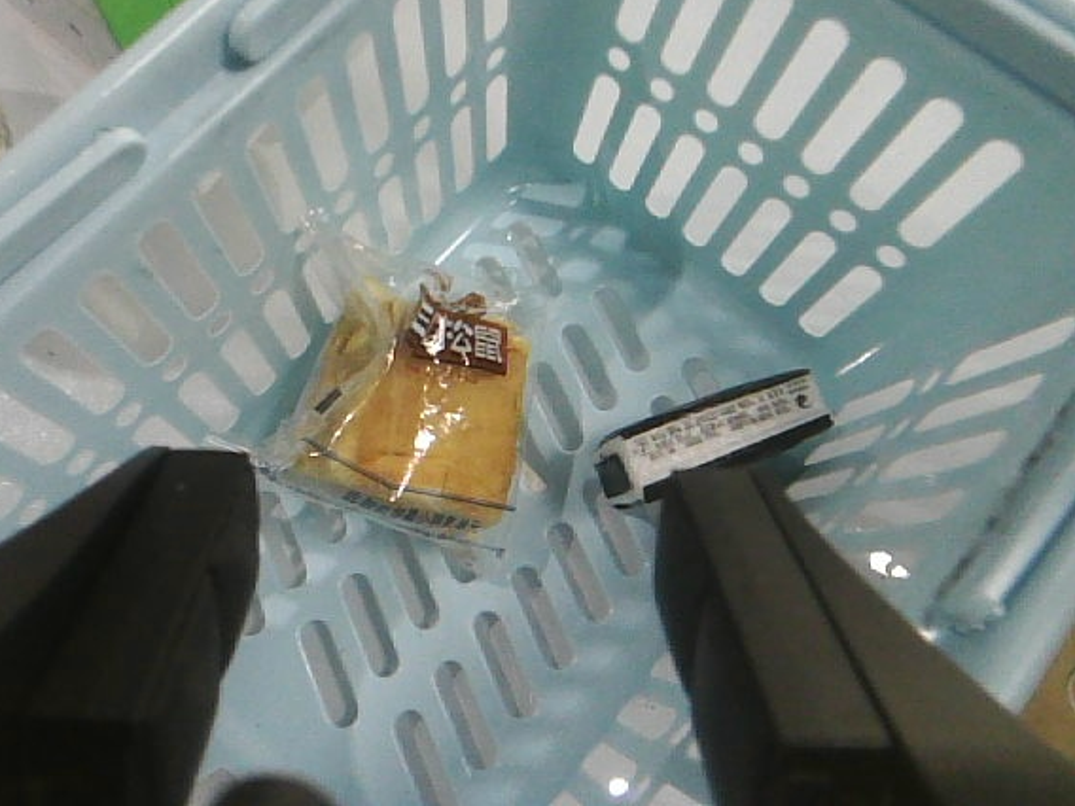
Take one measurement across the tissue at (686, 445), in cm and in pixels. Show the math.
Physical size ≈ 8.2 cm
Opposite edges: (600, 479), (821, 393)
Size in the image = √((821 - 600)² + (479 - 393)²) = 237 px
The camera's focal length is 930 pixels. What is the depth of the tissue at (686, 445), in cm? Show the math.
Distance = focal length · physical size / size in the image = 930 · 8.2 / 237 = 32.2 cm
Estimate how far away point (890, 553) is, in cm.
22.4
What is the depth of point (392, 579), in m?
0.351
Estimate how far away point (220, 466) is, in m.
0.109
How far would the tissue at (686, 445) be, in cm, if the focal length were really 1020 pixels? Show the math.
Distance = focal length · physical size / size in the image = 1020 · 8.2 / 237 = 35.3 cm
